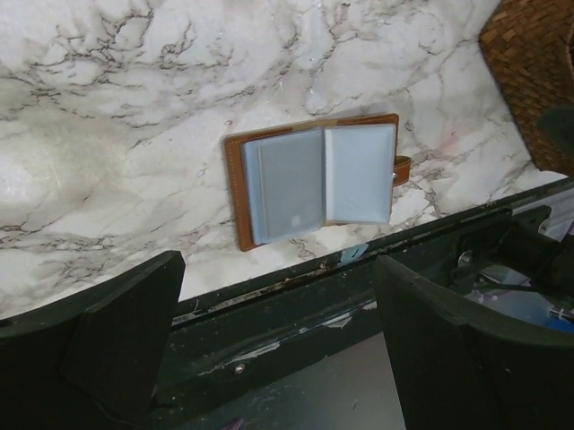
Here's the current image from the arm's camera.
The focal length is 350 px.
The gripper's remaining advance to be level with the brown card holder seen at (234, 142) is 5.4 inches.
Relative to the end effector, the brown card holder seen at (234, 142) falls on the left.
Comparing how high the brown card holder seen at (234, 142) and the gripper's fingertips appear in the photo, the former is higher.
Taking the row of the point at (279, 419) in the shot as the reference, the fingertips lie above it.
